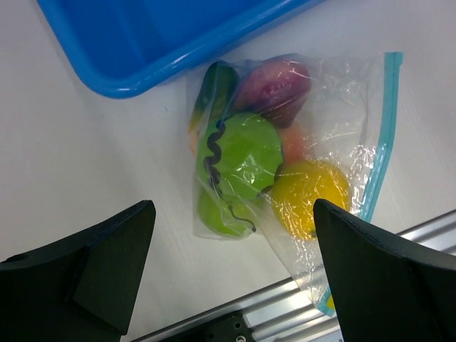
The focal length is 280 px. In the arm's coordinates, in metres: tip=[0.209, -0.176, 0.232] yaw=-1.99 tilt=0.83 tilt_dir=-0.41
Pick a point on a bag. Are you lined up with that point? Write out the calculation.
Bag: at (290, 131)
Going straight down, the gripper lands at: (236, 190)
Error right in the image ≈ 0.053 m
Error up in the image ≈ 0.053 m
Image right, in the arm's axes = (cos(yaw), sin(yaw)) = (cos(-1.99), sin(-1.99)) = (-0.407, -0.913)
Image up, in the arm's axes = (-sin(yaw), cos(yaw)) = (0.913, -0.407)
Move = error right × image right + error up × image up = 0.053 × (-0.407, -0.913) + 0.053 × (0.913, -0.407) = (0.027, -0.070) m
Goal = tip + move = (0.209, -0.176) + (0.027, -0.070) = (0.236, -0.246) m
Length of the move = √(0.027² + (-0.070)²) = 0.075 m
Lined up (within 0.02 m)? 0.075 ≥ 0.02, so no
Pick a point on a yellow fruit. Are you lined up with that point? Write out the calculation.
Yellow fruit: at (306, 181)
Going straight down, the gripper lands at: (236, 190)
Error right in the image ≈ 0.064 m
Error up in the image ≈ 0.006 m
Image right, in the arm's axes = (cos(yaw), sin(yaw)) = (cos(-1.99), sin(-1.99)) = (-0.407, -0.913)
Image up, in the arm's axes = (-sin(yaw), cos(yaw)) = (0.913, -0.407)
Move = error right × image right + error up × image up = 0.064 × (-0.407, -0.913) + 0.006 × (0.913, -0.407) = (-0.021, -0.061) m
Goal = tip + move = (0.209, -0.176) + (-0.021, -0.061) = (0.188, -0.237) m
Length of the move = √((-0.021)² + (-0.061)²) = 0.065 m
Lined up (within 0.02 m)? 0.065 ≥ 0.02, so no
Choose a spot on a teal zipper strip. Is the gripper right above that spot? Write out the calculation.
Teal zipper strip: at (393, 58)
Going straight down, the gripper lands at: (236, 190)
Error right in the image ≈ 0.148 m
Error up in the image ≈ 0.118 m
Image right, in the arm's axes = (cos(yaw), sin(yaw)) = (cos(-1.99), sin(-1.99)) = (-0.407, -0.913)
Image up, in the arm's axes = (-sin(yaw), cos(yaw)) = (0.913, -0.407)
Move = error right × image right + error up × image up = 0.148 × (-0.407, -0.913) + 0.118 × (0.913, -0.407) = (0.047, -0.183) m
Goal = tip + move = (0.209, -0.176) + (0.047, -0.183) = (0.256, -0.359) m
Length of the move = √(0.047² + (-0.183)²) = 0.189 m
Lined up (within 0.02 m)? 0.189 ≥ 0.02, so no
